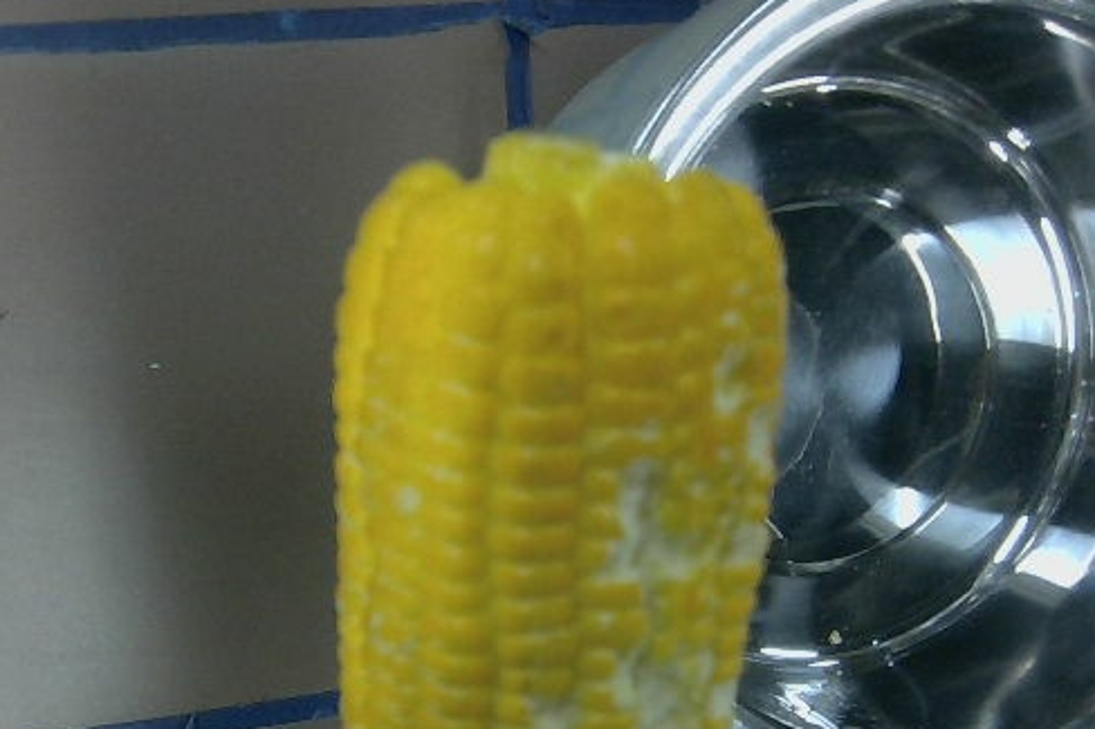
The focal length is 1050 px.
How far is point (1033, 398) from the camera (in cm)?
35.0
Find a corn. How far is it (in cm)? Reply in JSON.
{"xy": [564, 324], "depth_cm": 10.4}
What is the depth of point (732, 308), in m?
0.108
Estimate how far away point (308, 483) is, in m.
0.373
